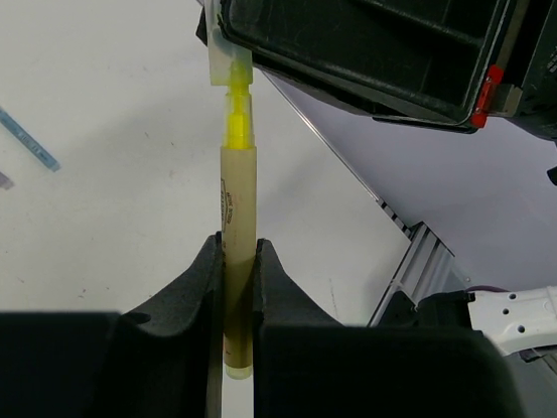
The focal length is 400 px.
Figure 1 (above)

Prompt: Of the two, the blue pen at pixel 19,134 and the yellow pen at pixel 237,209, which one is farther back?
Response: blue pen

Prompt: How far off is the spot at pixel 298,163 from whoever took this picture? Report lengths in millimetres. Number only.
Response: 655

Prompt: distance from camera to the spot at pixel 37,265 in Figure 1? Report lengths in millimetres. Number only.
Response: 370

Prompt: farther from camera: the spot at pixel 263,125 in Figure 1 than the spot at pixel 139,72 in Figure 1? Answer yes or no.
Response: Yes.

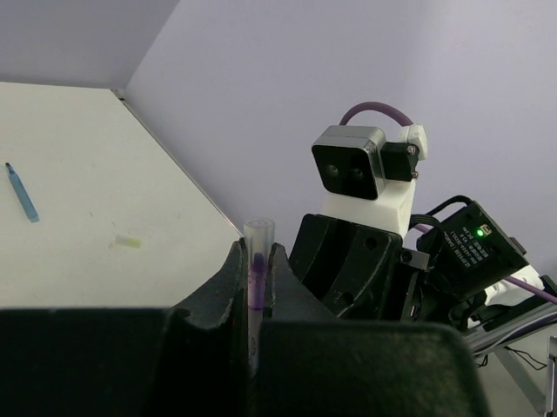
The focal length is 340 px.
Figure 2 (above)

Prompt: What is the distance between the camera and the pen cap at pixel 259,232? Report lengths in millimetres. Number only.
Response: 138

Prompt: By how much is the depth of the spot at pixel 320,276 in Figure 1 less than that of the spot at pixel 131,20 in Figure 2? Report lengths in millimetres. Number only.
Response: 141

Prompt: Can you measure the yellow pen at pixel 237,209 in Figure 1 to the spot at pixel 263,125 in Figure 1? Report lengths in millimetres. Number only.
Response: 548

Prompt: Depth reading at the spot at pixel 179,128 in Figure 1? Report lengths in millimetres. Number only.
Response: 548

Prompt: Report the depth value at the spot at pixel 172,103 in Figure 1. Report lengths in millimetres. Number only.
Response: 561

